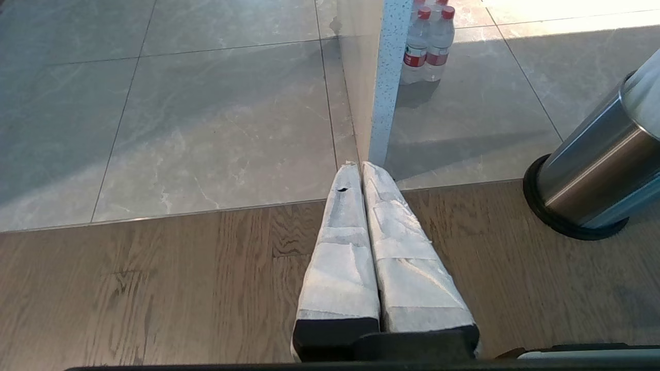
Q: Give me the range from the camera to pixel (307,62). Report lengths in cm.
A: Around 109.3 centimeters
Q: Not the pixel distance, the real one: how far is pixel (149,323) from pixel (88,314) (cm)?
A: Around 13.9 centimeters
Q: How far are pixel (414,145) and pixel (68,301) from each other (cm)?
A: Around 89.9 centimeters
